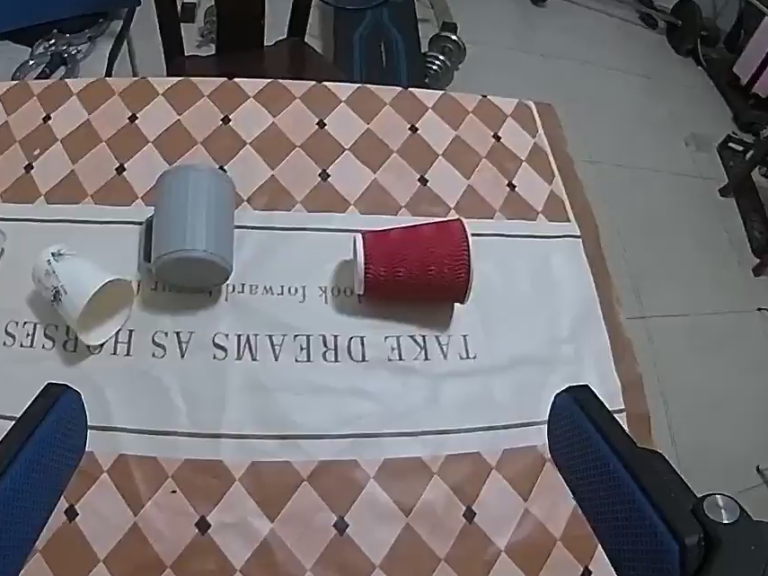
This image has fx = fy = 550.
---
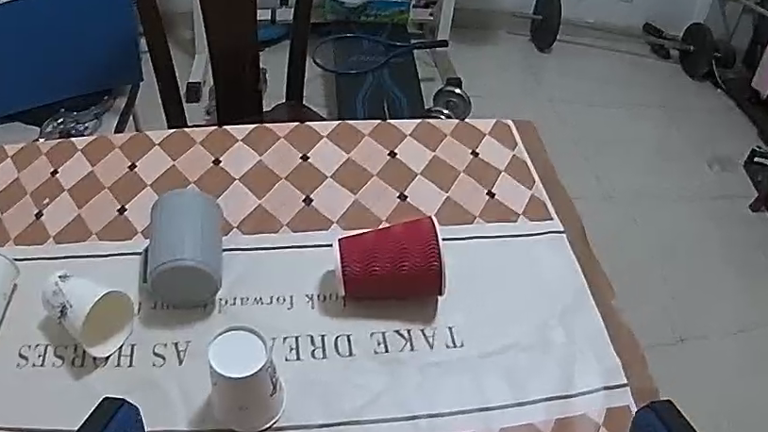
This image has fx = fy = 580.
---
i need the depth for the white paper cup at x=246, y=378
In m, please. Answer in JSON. {"value_m": 0.481}
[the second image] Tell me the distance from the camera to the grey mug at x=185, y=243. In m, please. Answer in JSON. {"value_m": 0.583}
